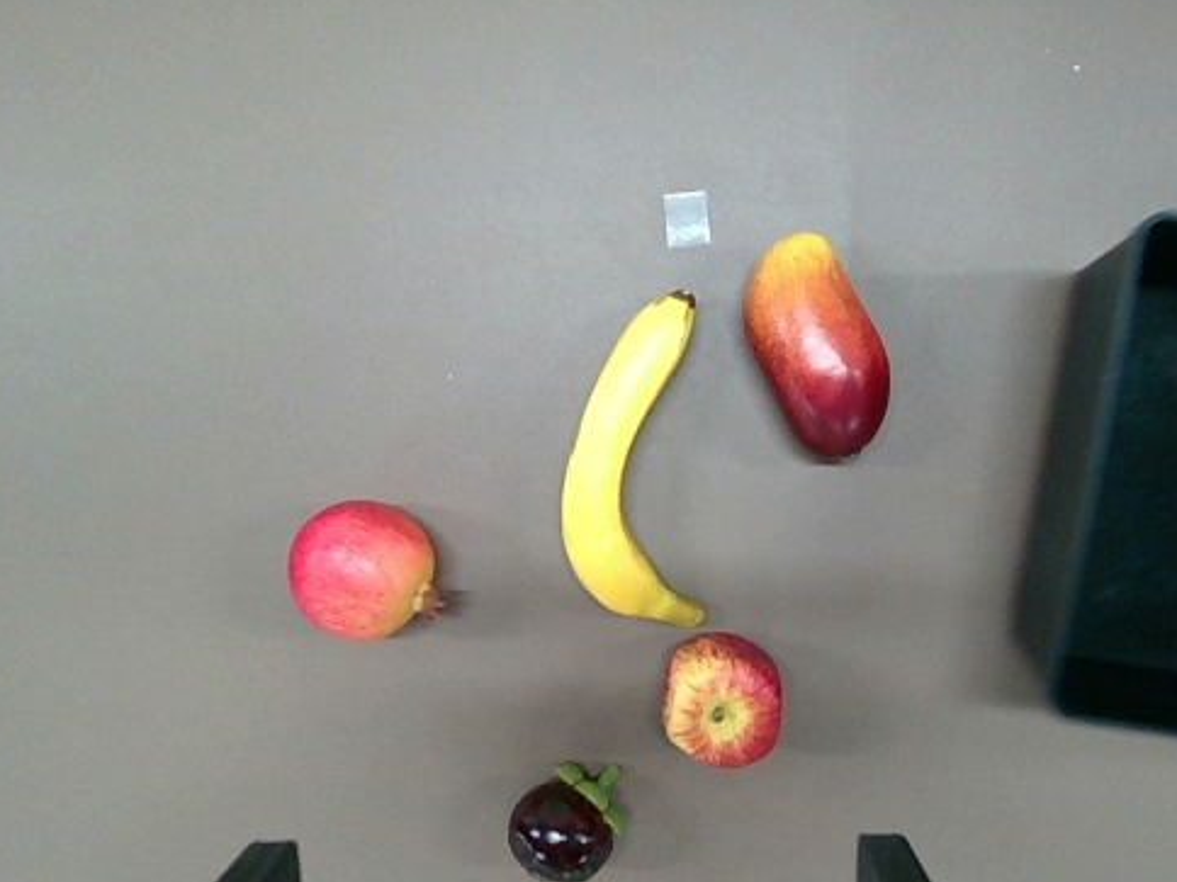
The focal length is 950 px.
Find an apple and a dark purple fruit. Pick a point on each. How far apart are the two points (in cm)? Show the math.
Apple: pixel (721, 676), depth: about 50.2 cm
Dark purple fruit: pixel (565, 822), depth: about 52.9 cm
Gap in the image plane: about 12.2 cm
Depth gap = 52.9 - 50.2 = 2.7 cm
Straight-line distance = sqrt(gap in the image plane^2 + depth gap^2) = sqrt(12.2^2 + 2.7^2) = 12.5 cm
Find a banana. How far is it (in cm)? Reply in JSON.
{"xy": [614, 567], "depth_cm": 52.7}
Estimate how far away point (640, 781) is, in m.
0.577
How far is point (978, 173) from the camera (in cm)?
52.3
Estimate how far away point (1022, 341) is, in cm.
53.4
